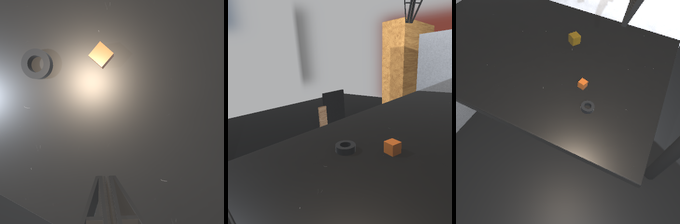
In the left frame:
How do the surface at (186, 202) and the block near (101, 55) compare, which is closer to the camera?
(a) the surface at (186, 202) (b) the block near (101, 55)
b
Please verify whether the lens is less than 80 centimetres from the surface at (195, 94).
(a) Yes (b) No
a
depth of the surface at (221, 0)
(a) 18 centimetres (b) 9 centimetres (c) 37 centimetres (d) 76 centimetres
c
